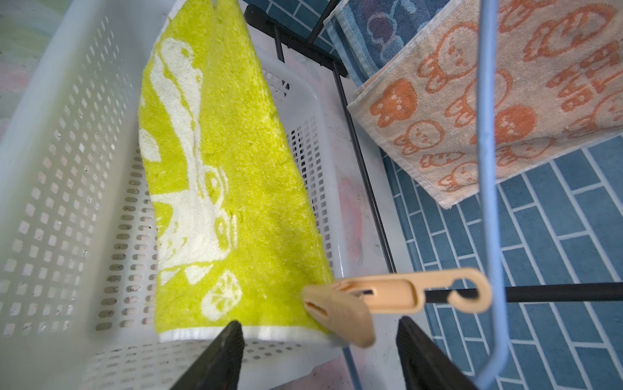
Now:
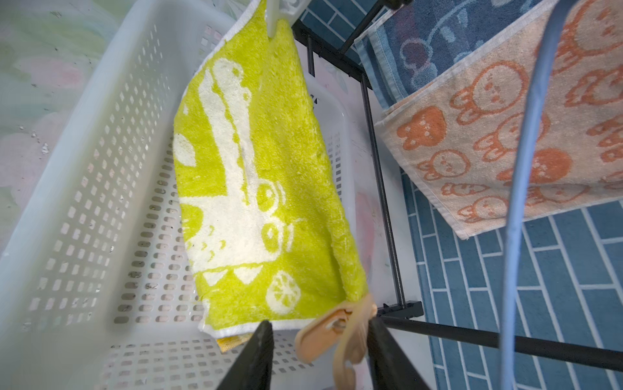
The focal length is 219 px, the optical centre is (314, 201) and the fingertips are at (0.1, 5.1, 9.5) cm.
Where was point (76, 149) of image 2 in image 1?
[27, 142]
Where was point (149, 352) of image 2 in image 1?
[137, 354]
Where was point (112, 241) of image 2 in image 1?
[83, 245]
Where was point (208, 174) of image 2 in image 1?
[173, 168]
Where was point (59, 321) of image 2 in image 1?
[29, 328]
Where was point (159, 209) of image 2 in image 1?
[134, 210]
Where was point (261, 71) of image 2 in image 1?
[209, 46]
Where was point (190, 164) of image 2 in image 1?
[155, 159]
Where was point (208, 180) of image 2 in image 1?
[174, 175]
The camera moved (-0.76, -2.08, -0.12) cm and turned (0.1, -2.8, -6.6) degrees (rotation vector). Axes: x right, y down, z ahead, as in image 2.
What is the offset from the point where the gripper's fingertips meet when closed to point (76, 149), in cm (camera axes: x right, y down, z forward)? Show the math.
Match in image 1: (27, 142)
Lens distortion: small
Corrected for the turn = (27, 142) rotated by (-0.1, 2.8, 6.6) degrees = (62, 116)
Shift in y = 116 − 149 = -33 px
Pixels from centre = 116 − 201 = -85 px
Depth = (focal length × move down − pixels from centre × move ahead) / shift = (219 × (-2.08) − (-85) × (-0.12)) / (-33) = (-455.52 − 10.2) / (-33) = -465.72 / (-33) = 14.1 cm
Right of the camera ≈ -15.4 cm
Down from the camera ≈ -3.2 cm
From the fingertips = (right, down, depth) − fingertips = (-15.4, -3.2, 14.1) − (0.1, 5.1, 9.5) = (-15.5, -8.3, 4.6) cm
Between the fingers? no
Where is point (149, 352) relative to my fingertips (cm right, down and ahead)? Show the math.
Match in image 1: (137, 354)
Lens distortion: small
Corrected for the turn = (137, 354) rotated by (-0.1, 2.8, 6.6) degrees = (138, 329)
Shift in y = 329 − 352 = -23 px
Pixels from centre = 329 − 201 = 128 px
Depth = (focal length × move down − pixels from centre × move ahead) / shift = (219 × (-2.08) − 128 × (-0.12)) / (-23) = (-455.52 − (-15.36)) / (-23) = -440.16 / (-23) = 19.1 cm
Right of the camera ≈ -14.5 cm
Down from the camera ≈ 12.2 cm
From the fingertips = (right, down, depth) − fingertips = (-14.5, 12.2, 19.1) − (0.1, 5.1, 9.5) = (-14.6, 7.1, 9.6) cm
Between the fingers? no
